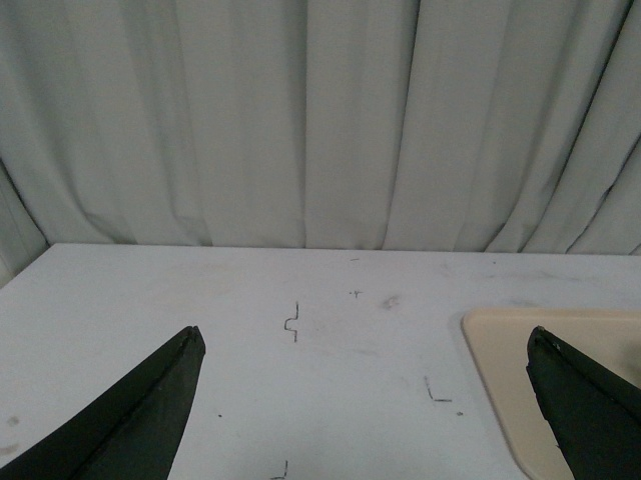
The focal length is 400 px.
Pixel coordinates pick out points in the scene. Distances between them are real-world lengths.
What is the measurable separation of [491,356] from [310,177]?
0.993 ft

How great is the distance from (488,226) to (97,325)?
1.765ft

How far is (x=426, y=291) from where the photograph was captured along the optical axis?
0.534 meters

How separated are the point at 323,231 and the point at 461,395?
0.957ft

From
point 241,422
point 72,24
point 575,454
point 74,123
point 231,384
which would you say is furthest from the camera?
point 74,123

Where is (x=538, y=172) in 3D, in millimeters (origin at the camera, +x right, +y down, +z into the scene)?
(282, -95, 513)

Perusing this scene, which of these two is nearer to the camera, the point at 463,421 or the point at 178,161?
the point at 463,421

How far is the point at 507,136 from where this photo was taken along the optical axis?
0.501 metres

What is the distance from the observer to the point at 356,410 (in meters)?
0.374

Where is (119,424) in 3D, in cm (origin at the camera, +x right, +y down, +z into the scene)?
(-3.4, 3.0, 6.7)

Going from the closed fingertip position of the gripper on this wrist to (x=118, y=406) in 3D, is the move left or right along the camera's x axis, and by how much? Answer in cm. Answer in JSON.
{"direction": "left", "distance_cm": 4.5}

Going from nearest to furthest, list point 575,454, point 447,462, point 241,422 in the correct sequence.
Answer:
point 575,454, point 447,462, point 241,422

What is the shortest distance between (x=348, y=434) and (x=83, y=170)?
1.551 ft

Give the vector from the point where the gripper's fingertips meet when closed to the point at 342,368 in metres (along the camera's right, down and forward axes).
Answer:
(0.014, 0.107, 0.316)

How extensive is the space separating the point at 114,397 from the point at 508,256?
0.633 m

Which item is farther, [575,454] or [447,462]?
[447,462]

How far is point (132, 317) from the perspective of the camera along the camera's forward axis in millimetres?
483

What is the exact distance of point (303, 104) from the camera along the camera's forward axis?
0.474m

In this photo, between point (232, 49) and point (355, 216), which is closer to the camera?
point (232, 49)

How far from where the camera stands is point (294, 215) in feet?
1.874

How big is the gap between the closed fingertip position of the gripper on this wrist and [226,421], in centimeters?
31.0

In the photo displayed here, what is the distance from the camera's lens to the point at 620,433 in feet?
0.238

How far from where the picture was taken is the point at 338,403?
38.2 cm

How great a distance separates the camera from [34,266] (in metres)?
0.574

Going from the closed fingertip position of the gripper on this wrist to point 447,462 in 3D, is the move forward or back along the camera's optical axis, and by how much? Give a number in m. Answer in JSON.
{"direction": "forward", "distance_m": 0.230}

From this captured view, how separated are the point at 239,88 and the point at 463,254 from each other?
402 mm

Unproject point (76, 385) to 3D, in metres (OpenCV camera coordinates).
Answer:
(-0.243, 0.140, 0.395)
